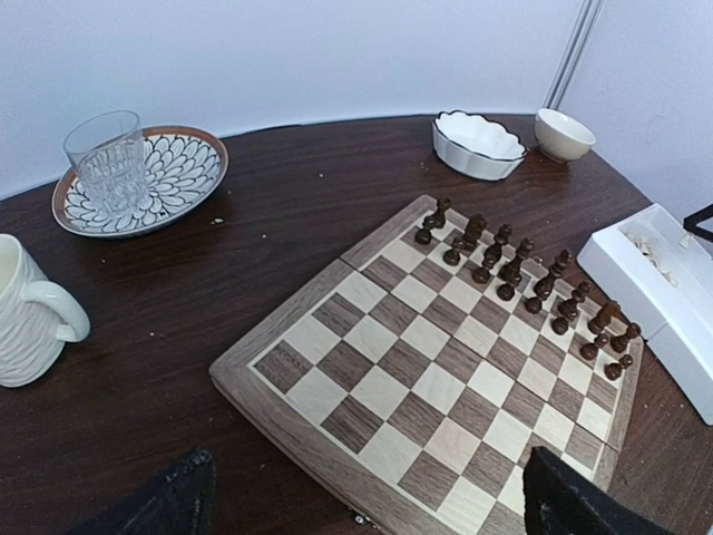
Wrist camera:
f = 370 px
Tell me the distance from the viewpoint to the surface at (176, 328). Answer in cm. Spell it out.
twenty-eight centimetres

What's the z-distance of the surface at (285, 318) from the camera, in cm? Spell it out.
twenty-seven centimetres

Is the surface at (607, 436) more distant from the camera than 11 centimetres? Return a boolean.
true

